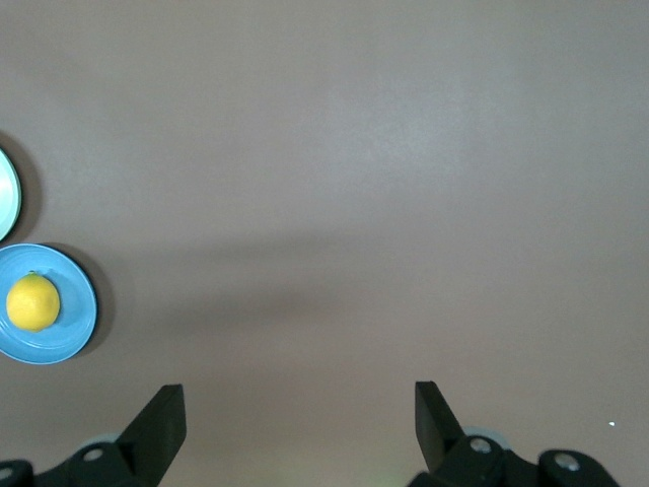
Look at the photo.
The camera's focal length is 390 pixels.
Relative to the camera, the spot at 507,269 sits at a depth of 23.7 in.
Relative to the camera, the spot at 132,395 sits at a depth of 25.9 in.
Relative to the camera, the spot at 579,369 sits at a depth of 24.5 in.
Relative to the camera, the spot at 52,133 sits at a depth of 23.5 in.
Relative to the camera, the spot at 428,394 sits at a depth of 5.4 in.
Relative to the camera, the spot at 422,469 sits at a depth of 25.9 in.
